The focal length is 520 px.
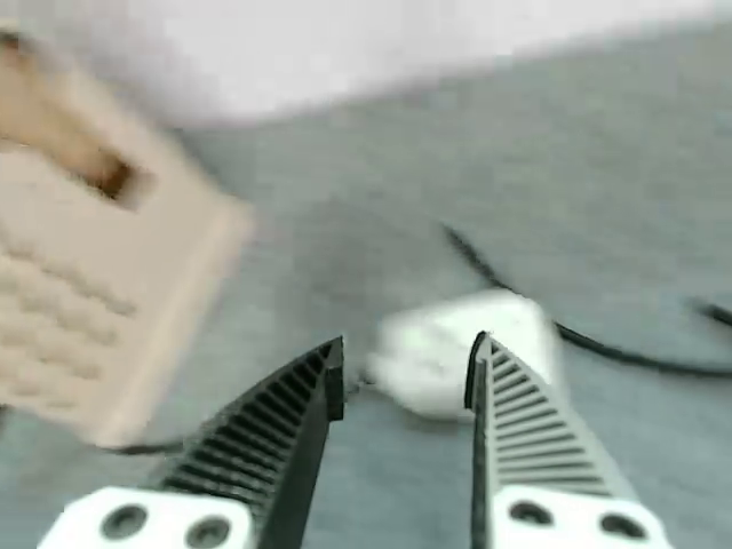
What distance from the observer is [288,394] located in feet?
0.362

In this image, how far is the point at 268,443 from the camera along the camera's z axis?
9.4cm

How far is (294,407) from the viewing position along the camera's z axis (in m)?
0.109

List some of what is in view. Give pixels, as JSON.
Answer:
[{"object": "beige box", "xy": [104, 297]}, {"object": "blurred white block", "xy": [458, 349]}]

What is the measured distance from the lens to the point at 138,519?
0.074 metres

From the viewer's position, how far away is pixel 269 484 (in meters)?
0.085

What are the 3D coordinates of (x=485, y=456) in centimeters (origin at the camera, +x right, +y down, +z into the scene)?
(2.2, 3.1, 8.8)

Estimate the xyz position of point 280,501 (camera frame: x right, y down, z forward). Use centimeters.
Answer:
(-1.2, 3.7, 8.4)

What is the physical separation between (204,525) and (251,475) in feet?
0.047

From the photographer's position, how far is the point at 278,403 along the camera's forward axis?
0.106 metres

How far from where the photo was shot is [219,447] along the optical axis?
0.306ft

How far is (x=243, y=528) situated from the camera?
0.233 ft
